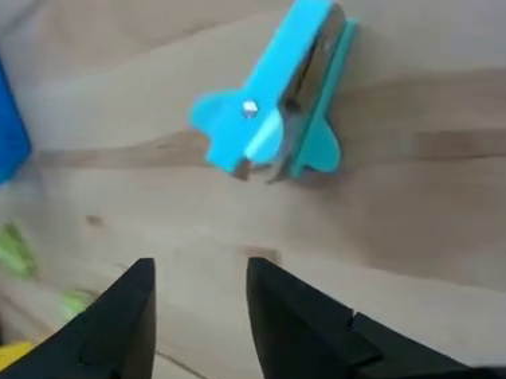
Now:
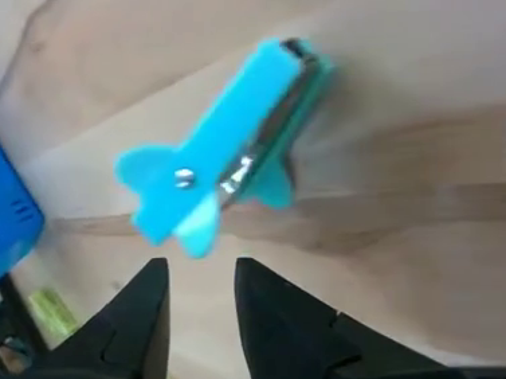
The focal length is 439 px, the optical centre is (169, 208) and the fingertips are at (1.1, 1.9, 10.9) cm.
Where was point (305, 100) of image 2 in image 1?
[339, 47]
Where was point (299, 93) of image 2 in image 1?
[333, 41]
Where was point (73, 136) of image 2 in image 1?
[91, 69]
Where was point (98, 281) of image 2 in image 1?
[73, 217]
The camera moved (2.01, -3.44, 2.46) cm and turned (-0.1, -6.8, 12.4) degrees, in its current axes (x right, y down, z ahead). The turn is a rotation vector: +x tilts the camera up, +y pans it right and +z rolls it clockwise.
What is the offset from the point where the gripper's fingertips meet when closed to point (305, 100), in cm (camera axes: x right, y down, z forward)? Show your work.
In image 1: (339, 47)
Lens distortion: small
Corrected for the turn = (339, 47) rotated by (0.1, 6.8, -12.4) degrees = (360, -2)
Parallax in y = -2 - 100 = -102 px
Pixels from centre = -2 - 208 = -210 px
Depth = (focal length * move down - pixels from centre * move ahead) / parallax = (439 * (-3.44) - (-210) * 2.46) / (-102) = (-1510.16 - (-516.6)) / (-102) = -993.56 / (-102) = 9.7 cm
Right of the camera = (x - centre x) * depth / focal length = (305 - 169) * 9.7 / 439 = 3.0 cm
Down from the camera = (y - centre y) * depth / focal length = (100 - 208) * 9.7 / 439 = -2.4 cm
From the fingertips = (right, down, depth) - fingertips = (3.0, -2.4, 9.7) - (1.1, 1.9, 10.9) = (1.9, -4.3, -1.2) cm
Is that point where the fingertips would close? no
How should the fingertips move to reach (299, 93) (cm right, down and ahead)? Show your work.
In image 1: (333, 41)
Lens distortion: small
Corrected for the turn = (333, 41) rotated by (0.1, 6.8, -12.4) degrees = (352, -7)
Parallax in y = -7 - 93 = -100 px
Pixels from centre = -7 - 208 = -215 px
Depth = (focal length * move down - pixels from centre * move ahead) / parallax = (439 * (-3.44) - (-215) * 2.46) / (-100) = (-1510.16 - (-528.9)) / (-100) = -981.26 / (-100) = 9.8 cm
Right of the camera = (x - centre x) * depth / focal length = (299 - 169) * 9.8 / 439 = 2.9 cm
Down from the camera = (y - centre y) * depth / focal length = (93 - 208) * 9.8 / 439 = -2.6 cm
From the fingertips = (right, down, depth) - fingertips = (2.9, -2.6, 9.8) - (1.1, 1.9, 10.9) = (1.8, -4.5, -1.1) cm
Is that point where the fingertips would close? no
